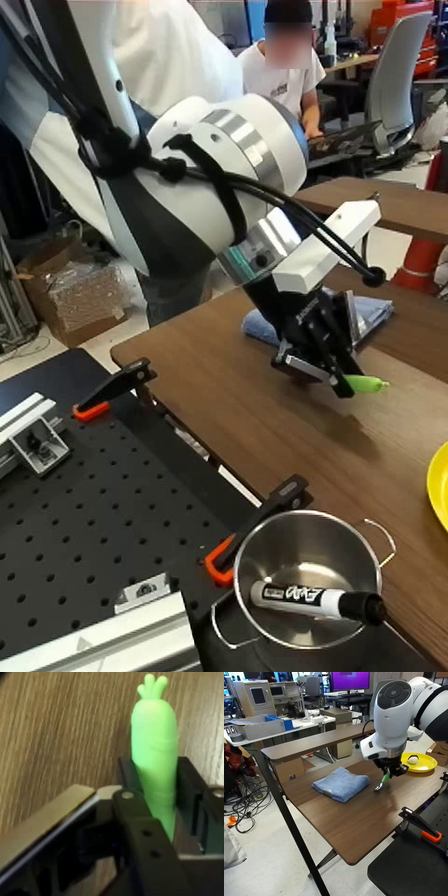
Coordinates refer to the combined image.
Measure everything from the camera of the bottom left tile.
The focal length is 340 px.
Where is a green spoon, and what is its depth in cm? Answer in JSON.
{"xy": [153, 726], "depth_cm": 15.7}
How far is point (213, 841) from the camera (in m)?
0.11
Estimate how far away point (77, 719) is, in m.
0.21
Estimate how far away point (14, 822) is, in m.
0.21
